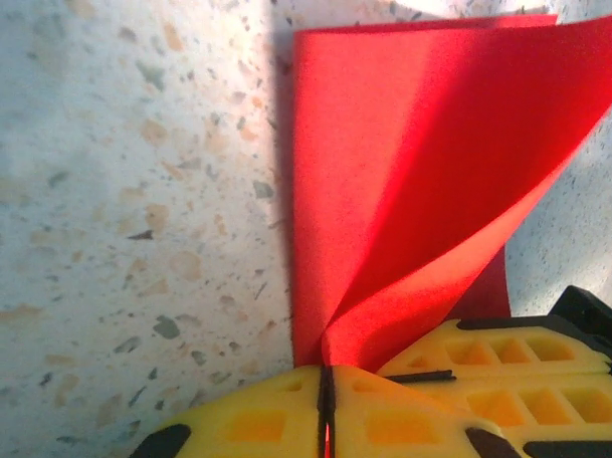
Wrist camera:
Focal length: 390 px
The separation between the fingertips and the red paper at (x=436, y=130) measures 6.2 cm.
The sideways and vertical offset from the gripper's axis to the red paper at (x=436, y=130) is 2.2 cm to the right and 5.7 cm up.
